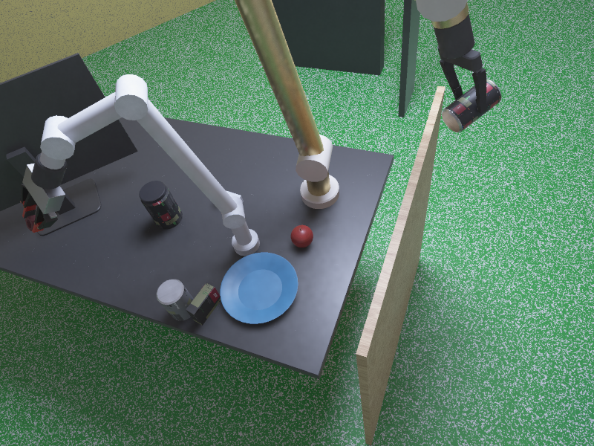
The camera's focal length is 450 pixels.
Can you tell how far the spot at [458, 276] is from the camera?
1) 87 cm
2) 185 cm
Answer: 2
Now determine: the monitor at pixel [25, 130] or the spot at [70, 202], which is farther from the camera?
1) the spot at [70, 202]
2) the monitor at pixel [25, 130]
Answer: 1
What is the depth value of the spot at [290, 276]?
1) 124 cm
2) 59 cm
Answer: 1
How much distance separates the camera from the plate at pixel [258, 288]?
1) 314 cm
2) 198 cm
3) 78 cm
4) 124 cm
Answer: 4
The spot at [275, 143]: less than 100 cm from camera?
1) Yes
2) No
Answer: 2
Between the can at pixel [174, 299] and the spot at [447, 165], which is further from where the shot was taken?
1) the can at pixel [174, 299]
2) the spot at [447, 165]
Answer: 2
